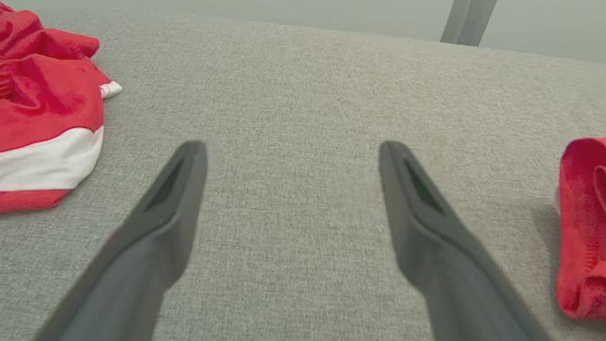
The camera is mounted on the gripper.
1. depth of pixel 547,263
9.4 in.
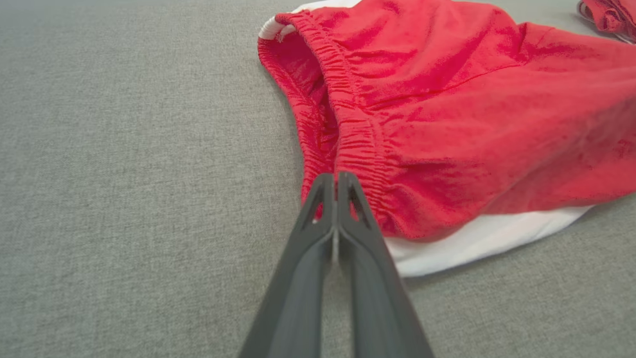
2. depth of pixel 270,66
9.0 in.
